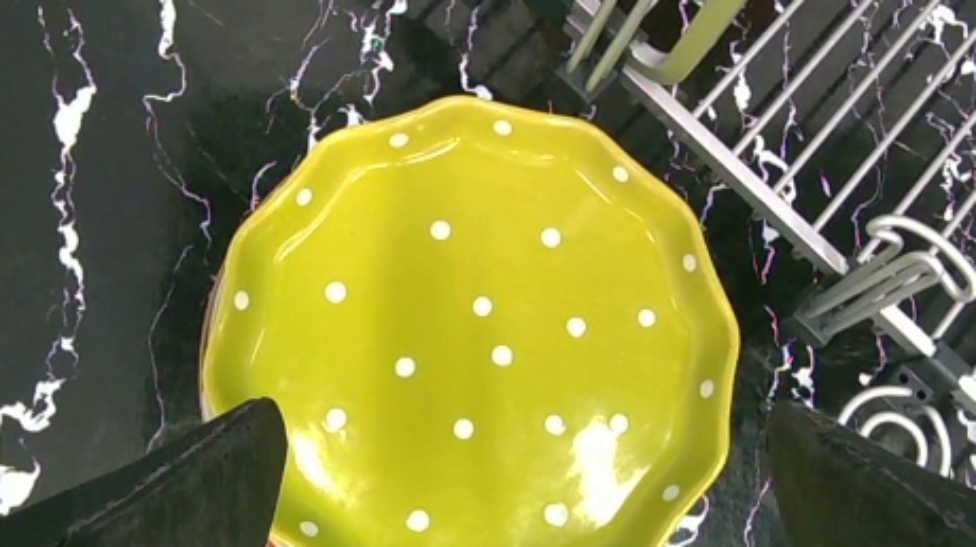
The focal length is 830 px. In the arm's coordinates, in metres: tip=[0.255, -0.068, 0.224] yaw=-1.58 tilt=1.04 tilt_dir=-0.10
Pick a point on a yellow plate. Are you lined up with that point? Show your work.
Yellow plate: pixel (476, 306)
Where the gripper would land if lowered straight down: (463, 443)
Gap right in the picture ≈ 0.004 m
Gap up in the picture ≈ 0.052 m
Picture right, in the arm's axes = (cos(yaw), sin(yaw)) = (cos(-1.58), sin(-1.58)) = (-0.009, -1.000)
Picture up, in the arm's axes = (-sin(yaw), cos(yaw)) = (1.000, -0.009)
Move = gap right * picture right + gap up * picture up = 0.004 * (-0.009, -1.000) + 0.052 * (1.000, -0.009) = (0.052, -0.004) m
Goal = tip + move = (0.255, -0.068) + (0.052, -0.004) = (0.307, -0.072) m
Length of the move = sqrt(0.052^2 + (-0.004)^2) = 0.052 m
Lined up (within 0.02 m)? 0.052 >= 0.02, so no
